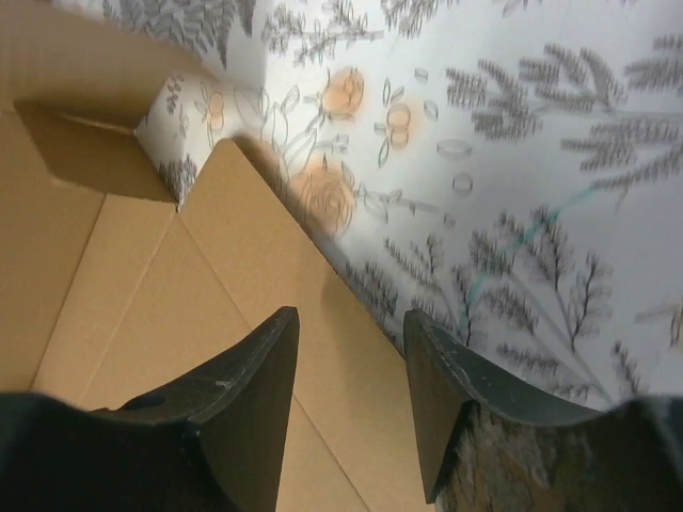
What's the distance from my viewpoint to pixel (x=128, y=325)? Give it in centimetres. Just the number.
26.1

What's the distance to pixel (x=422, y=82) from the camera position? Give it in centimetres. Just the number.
14.7

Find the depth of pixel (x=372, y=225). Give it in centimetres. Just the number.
16.1

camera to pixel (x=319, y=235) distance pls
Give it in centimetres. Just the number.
17.6

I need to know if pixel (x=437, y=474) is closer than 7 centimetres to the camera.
no

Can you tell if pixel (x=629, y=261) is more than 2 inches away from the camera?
yes

